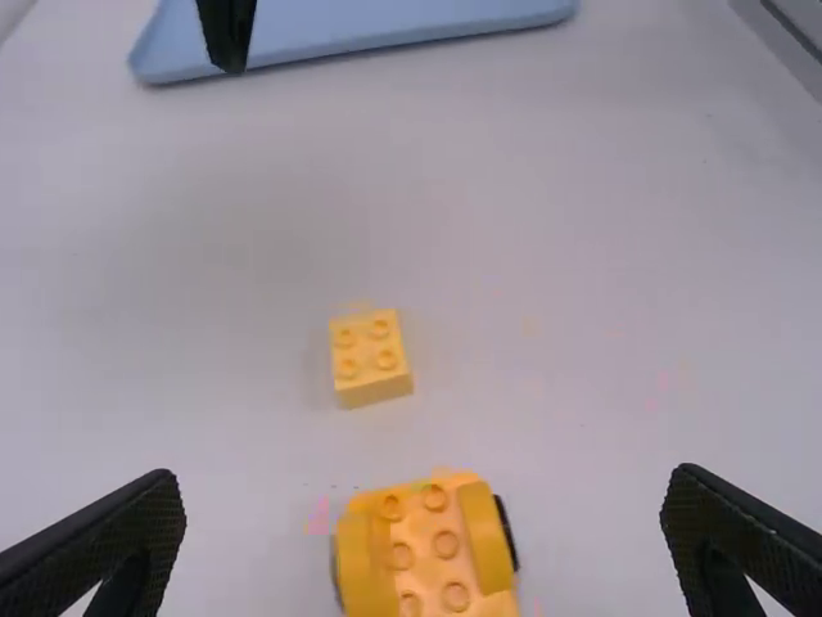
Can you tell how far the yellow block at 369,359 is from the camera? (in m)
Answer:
0.217 metres.
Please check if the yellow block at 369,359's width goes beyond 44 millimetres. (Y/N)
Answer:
N.
